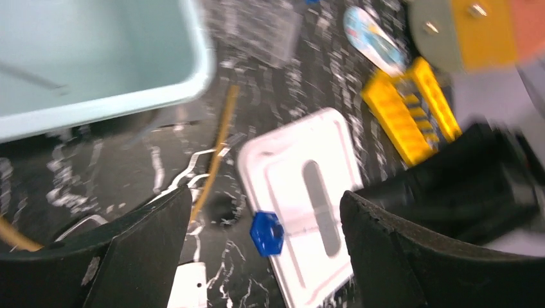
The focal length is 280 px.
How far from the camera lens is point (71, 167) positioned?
27.7 cm

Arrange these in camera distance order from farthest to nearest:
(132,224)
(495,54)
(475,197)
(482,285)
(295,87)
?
(495,54) → (295,87) → (475,197) → (132,224) → (482,285)

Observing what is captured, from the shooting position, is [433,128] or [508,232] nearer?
[508,232]

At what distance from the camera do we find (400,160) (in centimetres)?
59.4

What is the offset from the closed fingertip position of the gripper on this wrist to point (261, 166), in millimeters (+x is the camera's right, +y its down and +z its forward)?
(-5, -4, 237)

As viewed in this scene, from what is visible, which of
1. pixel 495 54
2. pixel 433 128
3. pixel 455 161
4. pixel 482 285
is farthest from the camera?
pixel 433 128

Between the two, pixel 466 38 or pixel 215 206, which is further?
pixel 466 38

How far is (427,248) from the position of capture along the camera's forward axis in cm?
6.8

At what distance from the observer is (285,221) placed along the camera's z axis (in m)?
0.409

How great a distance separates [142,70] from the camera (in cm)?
29.8

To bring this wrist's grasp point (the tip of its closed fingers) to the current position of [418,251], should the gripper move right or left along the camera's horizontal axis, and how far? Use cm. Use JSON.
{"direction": "right", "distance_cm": 4.1}

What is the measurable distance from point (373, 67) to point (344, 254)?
35.6 cm

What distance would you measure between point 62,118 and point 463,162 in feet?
0.899

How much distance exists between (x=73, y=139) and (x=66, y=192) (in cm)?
5.3

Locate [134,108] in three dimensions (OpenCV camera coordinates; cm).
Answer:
(-8.6, -3.1, 18.0)

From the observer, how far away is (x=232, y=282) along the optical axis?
37.8 cm

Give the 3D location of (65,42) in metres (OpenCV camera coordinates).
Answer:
(-0.199, -0.113, 0.269)

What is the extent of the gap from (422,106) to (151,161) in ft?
1.861

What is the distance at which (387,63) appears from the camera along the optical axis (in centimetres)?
55.3

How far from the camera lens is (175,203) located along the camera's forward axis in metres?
0.124

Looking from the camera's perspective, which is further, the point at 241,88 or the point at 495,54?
the point at 495,54

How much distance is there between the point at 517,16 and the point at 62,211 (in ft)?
2.309

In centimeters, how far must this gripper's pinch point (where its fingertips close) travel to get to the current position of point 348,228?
4.7

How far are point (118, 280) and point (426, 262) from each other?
82mm

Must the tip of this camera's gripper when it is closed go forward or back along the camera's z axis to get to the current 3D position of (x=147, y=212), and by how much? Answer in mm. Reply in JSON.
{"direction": "back", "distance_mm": 48}

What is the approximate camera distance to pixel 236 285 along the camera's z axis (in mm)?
382

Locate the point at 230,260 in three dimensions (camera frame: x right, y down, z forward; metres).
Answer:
(-0.050, 0.141, 0.376)
